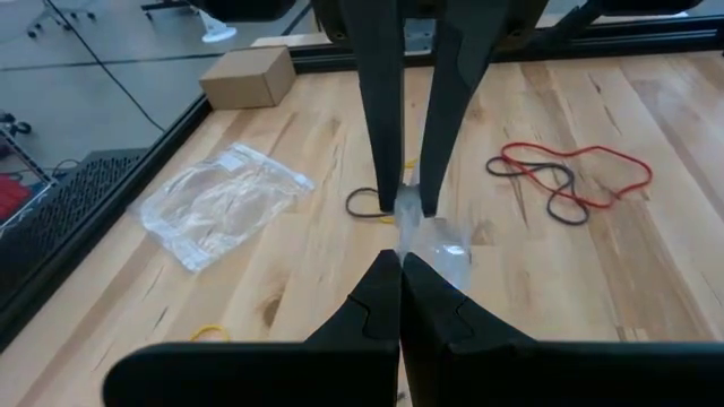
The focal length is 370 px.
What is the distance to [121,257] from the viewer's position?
366 mm

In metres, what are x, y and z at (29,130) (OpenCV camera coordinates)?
(-2.279, -0.521, 2.468)

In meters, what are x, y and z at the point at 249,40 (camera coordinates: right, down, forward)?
(-0.978, -1.413, 3.084)

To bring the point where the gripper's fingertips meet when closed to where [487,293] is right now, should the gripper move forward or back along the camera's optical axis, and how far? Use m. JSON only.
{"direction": "forward", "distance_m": 0.173}

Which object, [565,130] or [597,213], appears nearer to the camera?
[597,213]

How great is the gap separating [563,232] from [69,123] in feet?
10.30

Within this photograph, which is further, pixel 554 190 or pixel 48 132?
pixel 48 132

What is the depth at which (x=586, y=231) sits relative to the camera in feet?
1.01

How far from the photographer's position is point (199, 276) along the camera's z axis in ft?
1.10

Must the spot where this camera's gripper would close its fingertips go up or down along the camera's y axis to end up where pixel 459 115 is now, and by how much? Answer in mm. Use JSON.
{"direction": "up", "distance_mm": 45}

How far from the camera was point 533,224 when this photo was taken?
1.058 feet

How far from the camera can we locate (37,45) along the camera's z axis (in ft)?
12.66

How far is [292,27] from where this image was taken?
313.3cm

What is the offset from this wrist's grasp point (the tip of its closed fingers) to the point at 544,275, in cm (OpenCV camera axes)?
(13.0, 3.4, 17.6)

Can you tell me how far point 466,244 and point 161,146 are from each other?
41.0 cm

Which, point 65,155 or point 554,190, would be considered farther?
point 65,155

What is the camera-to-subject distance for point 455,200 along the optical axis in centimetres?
35.6

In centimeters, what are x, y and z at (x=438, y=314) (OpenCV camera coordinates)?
(1.3, 2.0, 6.7)

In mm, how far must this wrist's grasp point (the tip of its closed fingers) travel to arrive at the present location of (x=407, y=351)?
28

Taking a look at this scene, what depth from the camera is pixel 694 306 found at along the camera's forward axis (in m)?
0.25

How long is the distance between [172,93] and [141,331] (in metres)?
2.74

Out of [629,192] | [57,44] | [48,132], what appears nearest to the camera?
[629,192]

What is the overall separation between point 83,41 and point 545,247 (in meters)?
4.99

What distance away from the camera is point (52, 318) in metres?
0.32

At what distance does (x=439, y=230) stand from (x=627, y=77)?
1.174 ft

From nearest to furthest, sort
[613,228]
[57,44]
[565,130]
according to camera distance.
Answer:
[613,228]
[565,130]
[57,44]

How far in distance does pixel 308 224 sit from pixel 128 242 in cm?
19.3
